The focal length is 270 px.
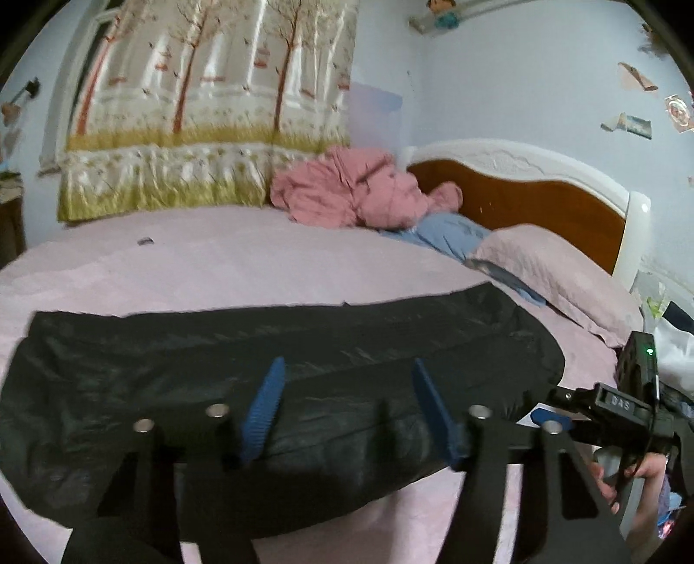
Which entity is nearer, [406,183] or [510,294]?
[510,294]

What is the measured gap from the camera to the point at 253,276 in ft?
1.706

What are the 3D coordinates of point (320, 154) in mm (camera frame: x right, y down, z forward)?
(-130, -722, 1291)

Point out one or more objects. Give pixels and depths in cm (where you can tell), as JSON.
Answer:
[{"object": "pink pillow", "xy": [547, 269], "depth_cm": 55.1}, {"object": "black padded garment", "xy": [318, 401]}, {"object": "pink bedsheet", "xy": [243, 265], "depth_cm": 56.5}, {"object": "blue cloth", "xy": [447, 234], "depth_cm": 89.8}, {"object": "wooden headboard", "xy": [542, 204], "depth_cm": 83.5}, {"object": "crumpled pink jacket", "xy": [356, 195], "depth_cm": 106.5}]

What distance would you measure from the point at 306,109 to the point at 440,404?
1453mm

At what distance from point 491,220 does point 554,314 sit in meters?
0.686

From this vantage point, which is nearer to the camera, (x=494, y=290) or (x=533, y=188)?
(x=494, y=290)

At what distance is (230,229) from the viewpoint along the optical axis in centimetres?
81.2

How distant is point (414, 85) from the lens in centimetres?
134.9

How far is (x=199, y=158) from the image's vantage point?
1008 mm

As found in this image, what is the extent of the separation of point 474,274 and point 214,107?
4.194 ft

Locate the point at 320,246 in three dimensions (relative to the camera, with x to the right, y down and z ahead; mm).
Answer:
(-71, -129, 774)

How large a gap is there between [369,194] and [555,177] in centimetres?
81.0

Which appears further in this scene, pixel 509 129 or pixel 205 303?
pixel 509 129

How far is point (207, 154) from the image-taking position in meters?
1.014

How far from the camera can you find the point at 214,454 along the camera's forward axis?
0.054 metres

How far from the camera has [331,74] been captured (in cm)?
109.8

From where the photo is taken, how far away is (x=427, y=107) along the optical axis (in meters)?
1.330
